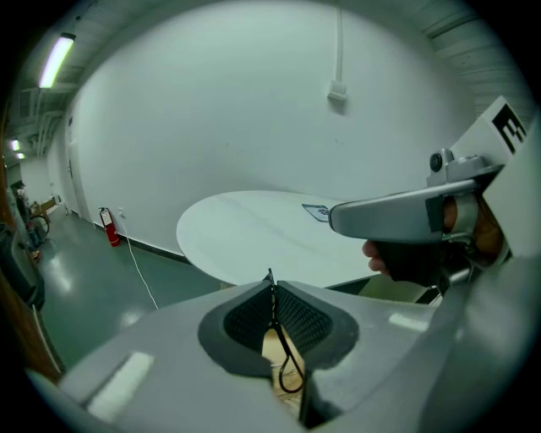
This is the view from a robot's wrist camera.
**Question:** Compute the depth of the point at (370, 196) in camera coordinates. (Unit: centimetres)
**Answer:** approximately 65.6 cm

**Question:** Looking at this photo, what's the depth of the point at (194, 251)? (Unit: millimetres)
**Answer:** approximately 202 mm

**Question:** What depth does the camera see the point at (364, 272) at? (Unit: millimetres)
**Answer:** approximately 204 mm

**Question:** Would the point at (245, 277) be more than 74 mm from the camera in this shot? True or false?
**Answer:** true

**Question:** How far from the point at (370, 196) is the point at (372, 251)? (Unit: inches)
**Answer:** approximately 30.5 in

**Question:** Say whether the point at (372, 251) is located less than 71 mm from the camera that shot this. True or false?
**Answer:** false

